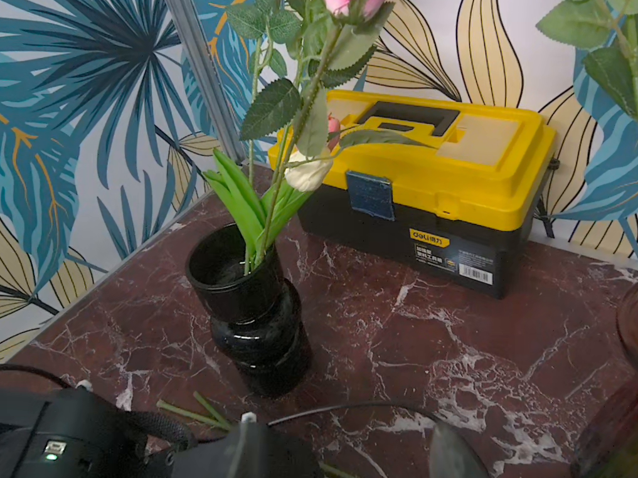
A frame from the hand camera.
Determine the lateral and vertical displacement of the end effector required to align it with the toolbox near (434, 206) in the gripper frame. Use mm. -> 107 millimeters right, 135 millimeters down
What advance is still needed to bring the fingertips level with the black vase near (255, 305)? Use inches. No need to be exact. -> 11 inches
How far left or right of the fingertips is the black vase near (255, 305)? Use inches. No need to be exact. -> 3 inches left
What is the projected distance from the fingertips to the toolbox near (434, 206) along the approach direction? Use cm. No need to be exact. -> 38 centimeters
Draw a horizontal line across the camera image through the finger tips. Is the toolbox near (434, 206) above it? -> yes
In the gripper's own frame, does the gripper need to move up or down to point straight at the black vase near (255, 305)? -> down
